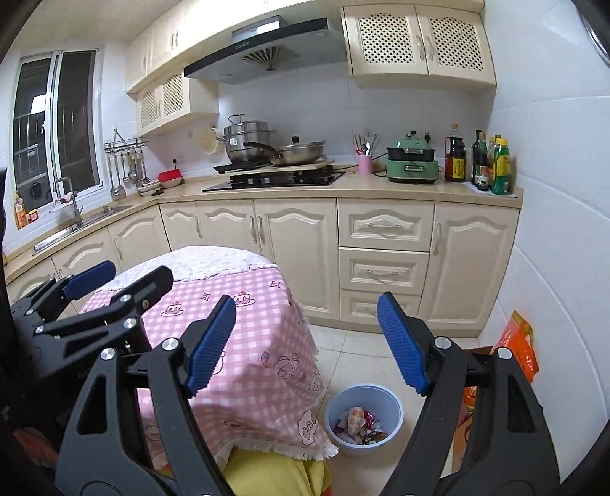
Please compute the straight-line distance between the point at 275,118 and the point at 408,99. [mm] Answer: 882 mm
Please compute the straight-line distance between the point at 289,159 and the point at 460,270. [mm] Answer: 974 mm
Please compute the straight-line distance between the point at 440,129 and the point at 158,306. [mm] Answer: 1538 mm
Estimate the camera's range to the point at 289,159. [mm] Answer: 1148 mm
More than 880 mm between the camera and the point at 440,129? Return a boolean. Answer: true
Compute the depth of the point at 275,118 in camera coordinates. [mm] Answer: 1465 mm
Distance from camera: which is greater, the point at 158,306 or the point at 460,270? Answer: the point at 460,270
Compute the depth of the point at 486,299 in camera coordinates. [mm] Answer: 868 mm
